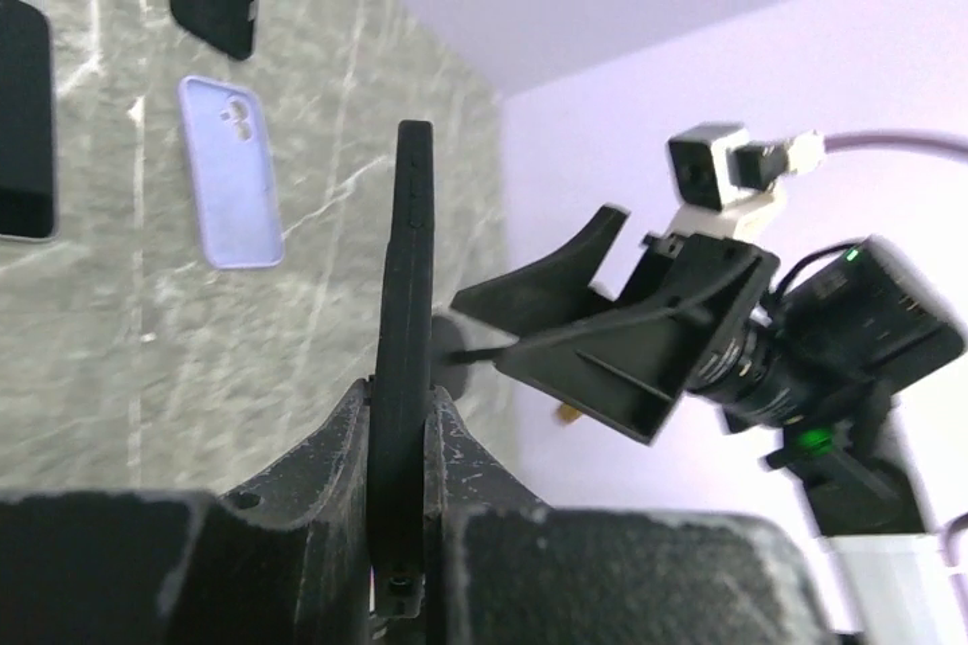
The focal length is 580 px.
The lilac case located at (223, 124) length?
15.5 centimeters
